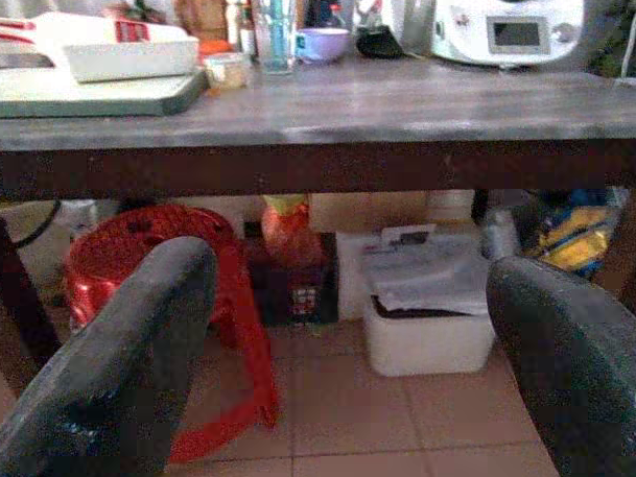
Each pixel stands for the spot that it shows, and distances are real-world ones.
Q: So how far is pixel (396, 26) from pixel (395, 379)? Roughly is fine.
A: 0.84 m
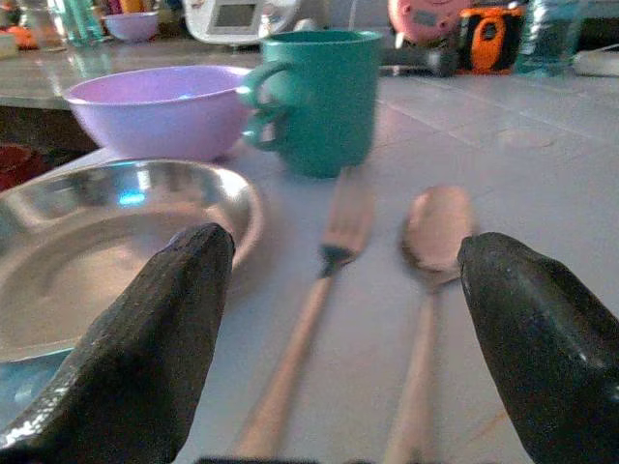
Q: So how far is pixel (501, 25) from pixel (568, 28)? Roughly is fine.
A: 0.08 m
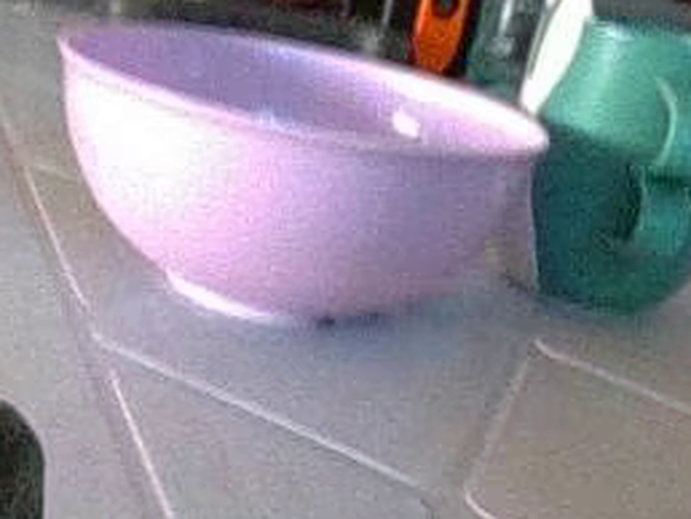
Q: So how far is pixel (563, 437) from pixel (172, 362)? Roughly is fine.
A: 0.10 m
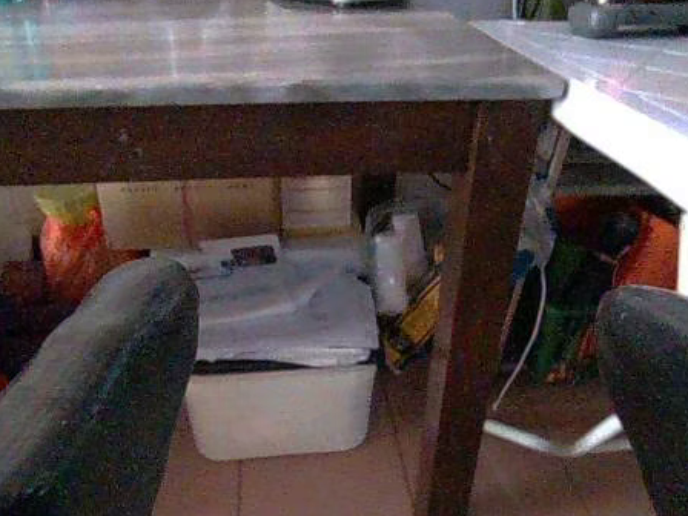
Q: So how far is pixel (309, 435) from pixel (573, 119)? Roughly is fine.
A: 0.71 m
